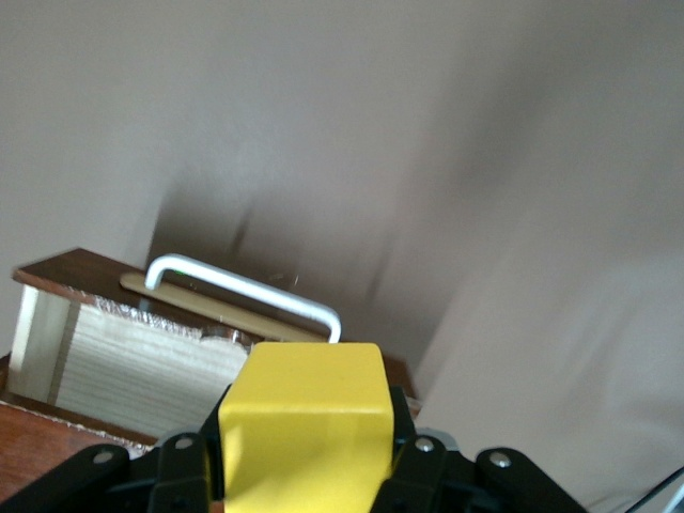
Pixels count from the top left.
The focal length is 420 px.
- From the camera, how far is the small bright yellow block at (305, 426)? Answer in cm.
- It's roughly 11.8 cm from the lens.
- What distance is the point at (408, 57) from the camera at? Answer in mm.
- Estimated at 433 mm.
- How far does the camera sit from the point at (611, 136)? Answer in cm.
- Roughly 45.5 cm.
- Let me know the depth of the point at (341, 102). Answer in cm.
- Roughly 44.5 cm from the viewpoint.
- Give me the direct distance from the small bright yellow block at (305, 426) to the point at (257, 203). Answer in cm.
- About 38.5 cm, straight-line.
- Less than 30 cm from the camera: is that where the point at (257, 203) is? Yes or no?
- No
